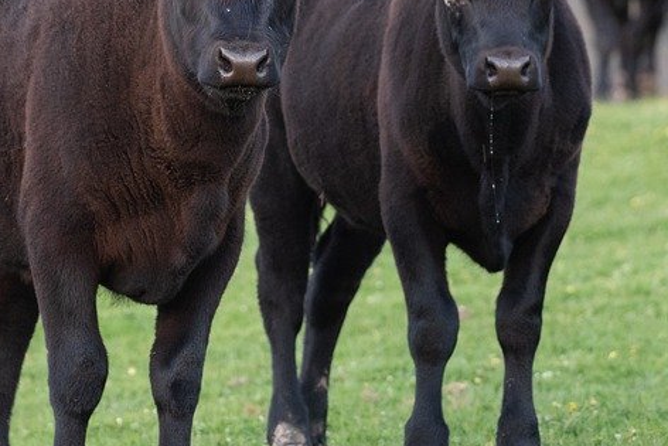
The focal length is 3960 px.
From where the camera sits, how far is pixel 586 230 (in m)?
33.0

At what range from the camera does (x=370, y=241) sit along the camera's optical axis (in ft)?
73.8

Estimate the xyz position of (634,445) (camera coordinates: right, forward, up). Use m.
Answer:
(1.45, 19.27, -1.07)

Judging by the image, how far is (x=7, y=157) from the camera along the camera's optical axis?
17.8m

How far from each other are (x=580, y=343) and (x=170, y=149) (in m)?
9.87

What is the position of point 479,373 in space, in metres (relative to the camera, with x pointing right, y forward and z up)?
(0.91, 24.99, -0.94)

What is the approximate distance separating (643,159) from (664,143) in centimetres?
96

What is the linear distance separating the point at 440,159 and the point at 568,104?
660 mm

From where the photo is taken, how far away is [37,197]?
16.7 m

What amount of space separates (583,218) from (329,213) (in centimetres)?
585

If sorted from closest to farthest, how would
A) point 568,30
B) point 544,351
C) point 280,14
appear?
point 280,14 < point 568,30 < point 544,351

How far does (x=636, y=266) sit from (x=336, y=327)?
25.9 ft

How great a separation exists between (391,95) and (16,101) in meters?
2.47

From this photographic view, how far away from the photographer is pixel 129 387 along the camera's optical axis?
26.6m

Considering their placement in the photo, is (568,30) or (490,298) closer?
(568,30)

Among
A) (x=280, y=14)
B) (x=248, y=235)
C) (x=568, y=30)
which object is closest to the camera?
(x=280, y=14)

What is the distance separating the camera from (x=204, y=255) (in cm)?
1669

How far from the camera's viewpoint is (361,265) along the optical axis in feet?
74.0

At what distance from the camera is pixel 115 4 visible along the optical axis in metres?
17.4

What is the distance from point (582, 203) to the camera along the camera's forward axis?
34679 millimetres

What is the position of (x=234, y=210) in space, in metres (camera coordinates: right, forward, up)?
(-0.43, 17.04, 0.05)

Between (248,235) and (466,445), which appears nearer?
(466,445)

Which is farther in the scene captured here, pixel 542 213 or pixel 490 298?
pixel 490 298
